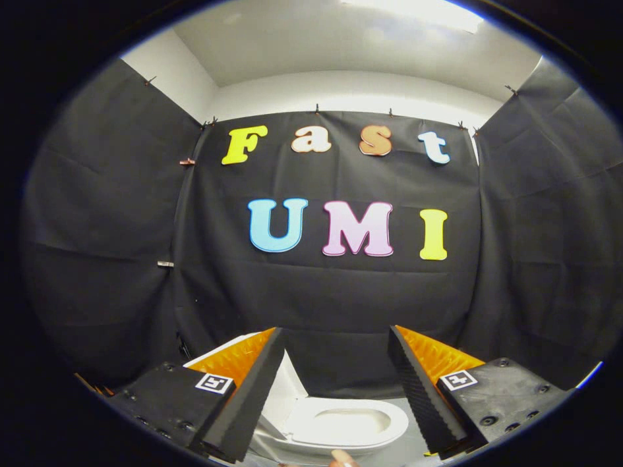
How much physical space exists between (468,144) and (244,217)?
5.141 ft

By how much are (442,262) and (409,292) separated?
24.9cm

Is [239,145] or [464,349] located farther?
[239,145]

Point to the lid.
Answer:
(291, 386)

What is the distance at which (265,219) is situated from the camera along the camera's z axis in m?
1.10

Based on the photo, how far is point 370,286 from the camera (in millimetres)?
953

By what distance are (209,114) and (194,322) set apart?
76.03 inches

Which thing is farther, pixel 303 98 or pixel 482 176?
pixel 303 98

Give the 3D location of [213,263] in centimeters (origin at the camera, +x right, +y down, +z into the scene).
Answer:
(-52.0, 17.5, 105.5)

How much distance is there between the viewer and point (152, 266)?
89.3 cm

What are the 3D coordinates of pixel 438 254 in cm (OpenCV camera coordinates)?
(63.8, 11.7, 95.0)

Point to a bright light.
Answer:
(410, 11)

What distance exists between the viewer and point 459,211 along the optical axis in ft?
3.25

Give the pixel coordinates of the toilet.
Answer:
(341, 426)

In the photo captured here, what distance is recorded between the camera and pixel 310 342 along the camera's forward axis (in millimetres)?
933

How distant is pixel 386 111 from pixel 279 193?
110.9 centimetres

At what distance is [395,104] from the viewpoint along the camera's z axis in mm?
1342

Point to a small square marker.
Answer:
(214, 383)

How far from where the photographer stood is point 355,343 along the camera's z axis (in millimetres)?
910

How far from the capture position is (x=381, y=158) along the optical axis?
3.872 ft

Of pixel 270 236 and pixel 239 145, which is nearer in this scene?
pixel 270 236

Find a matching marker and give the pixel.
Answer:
(458,379)
